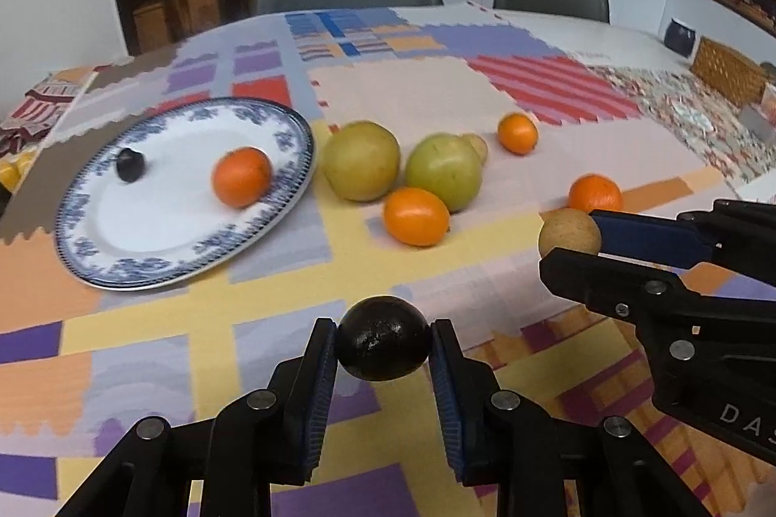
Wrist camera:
Using a camera frame where z increases straight out from the lens, is the z value of the dark round fruit located at (385, 336) smaller than that of the orange located at (241, 175)? -> yes
In this photo, which way should my eyes move to go from the orange located at (241, 175) to the dark round fruit located at (385, 336), right or left? -> right
If you numbered the orange located at (241, 175) and the dark round fruit located at (385, 336) from right to left, which would get number 1: the orange located at (241, 175) or the dark round fruit located at (385, 336)? -> the dark round fruit
